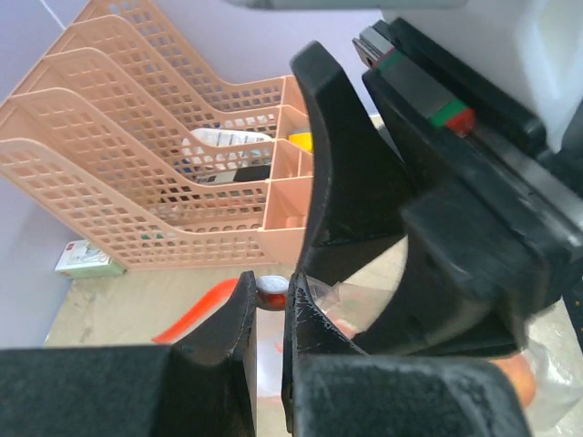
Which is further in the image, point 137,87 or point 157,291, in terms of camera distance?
point 157,291

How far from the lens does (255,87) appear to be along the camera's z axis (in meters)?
0.64

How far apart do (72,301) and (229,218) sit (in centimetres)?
28.4

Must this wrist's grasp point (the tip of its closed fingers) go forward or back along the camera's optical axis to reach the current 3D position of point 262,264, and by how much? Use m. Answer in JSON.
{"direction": "forward", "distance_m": 0.368}

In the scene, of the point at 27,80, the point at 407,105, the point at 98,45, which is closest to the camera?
the point at 407,105

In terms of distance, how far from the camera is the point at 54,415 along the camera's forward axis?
1.14 inches

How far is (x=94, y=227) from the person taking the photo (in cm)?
46.7

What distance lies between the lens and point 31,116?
0.42m

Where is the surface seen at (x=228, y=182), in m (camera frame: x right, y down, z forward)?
(-0.106, -0.061, 0.555)

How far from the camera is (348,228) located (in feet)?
0.48

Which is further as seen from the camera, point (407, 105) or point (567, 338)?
point (567, 338)

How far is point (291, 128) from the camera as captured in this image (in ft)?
1.94

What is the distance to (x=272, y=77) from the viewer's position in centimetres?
65.4

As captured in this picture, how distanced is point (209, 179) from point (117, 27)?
0.812ft

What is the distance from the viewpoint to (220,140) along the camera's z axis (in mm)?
617

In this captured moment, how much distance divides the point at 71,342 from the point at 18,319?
81 millimetres

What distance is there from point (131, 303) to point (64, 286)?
0.14 meters

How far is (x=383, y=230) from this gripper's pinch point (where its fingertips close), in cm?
5.2

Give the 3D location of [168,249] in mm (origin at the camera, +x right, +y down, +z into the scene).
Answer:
(-183, 41, 506)

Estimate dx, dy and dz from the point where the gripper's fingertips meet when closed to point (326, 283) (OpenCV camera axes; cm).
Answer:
(2.3, 0.5, 2.3)

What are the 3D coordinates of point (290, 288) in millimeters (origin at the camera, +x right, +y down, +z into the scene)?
(-2, 24, 125)

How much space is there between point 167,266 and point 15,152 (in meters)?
0.25

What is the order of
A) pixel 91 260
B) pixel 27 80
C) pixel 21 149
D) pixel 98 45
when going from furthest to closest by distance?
pixel 91 260 → pixel 98 45 → pixel 27 80 → pixel 21 149

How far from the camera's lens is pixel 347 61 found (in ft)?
2.02

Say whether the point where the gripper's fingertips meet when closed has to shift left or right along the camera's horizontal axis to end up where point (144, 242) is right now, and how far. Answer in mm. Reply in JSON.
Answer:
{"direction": "left", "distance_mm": 204}

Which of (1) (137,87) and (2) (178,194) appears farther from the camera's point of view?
(2) (178,194)

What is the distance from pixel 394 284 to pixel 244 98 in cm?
43.3
